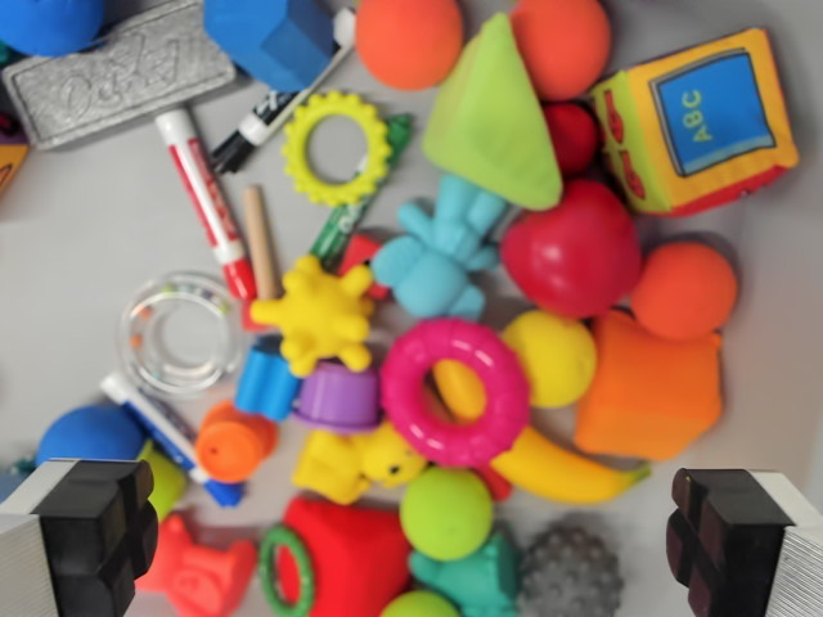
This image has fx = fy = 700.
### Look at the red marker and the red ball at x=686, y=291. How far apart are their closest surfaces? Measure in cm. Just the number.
22.1

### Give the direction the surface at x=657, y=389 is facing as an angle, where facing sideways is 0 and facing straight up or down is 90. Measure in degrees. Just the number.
59

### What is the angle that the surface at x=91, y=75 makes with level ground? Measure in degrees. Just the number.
3

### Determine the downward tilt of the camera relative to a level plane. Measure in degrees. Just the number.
75

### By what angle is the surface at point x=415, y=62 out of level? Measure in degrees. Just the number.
32

